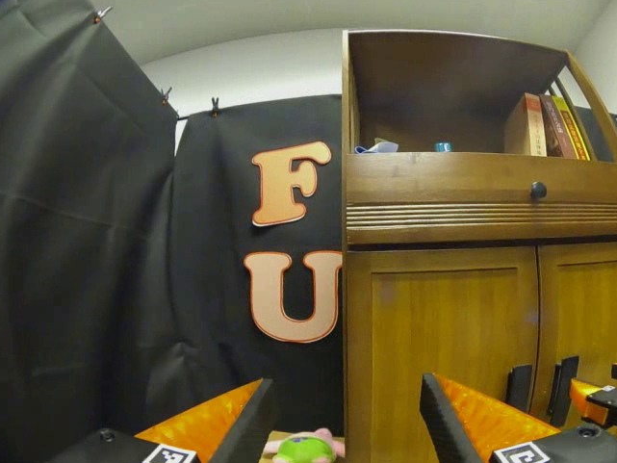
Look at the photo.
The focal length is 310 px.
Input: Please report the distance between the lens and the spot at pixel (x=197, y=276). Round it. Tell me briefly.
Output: About 0.98 metres from the camera.
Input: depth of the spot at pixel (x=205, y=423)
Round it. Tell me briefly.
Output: Somewhere near 0.10 metres.
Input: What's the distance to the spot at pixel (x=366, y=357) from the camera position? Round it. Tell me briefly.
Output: Depth: 0.38 metres.
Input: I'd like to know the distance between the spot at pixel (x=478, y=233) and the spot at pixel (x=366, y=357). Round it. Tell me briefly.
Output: About 0.25 metres apart.
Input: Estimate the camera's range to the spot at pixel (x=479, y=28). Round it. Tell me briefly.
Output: Depth: 1.58 metres.
